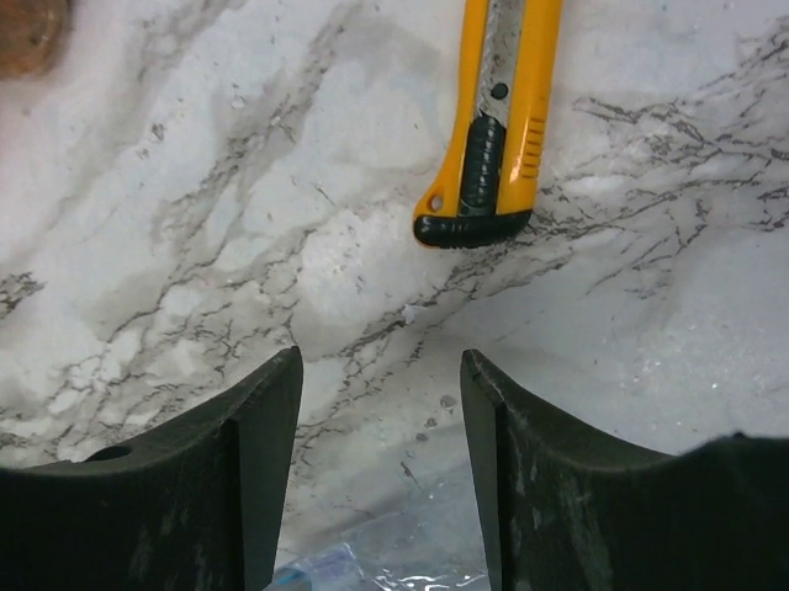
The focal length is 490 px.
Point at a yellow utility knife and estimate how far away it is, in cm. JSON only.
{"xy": [477, 203], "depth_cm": 15.5}
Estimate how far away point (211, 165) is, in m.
0.20
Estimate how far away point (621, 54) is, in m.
0.15
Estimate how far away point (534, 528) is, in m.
0.07
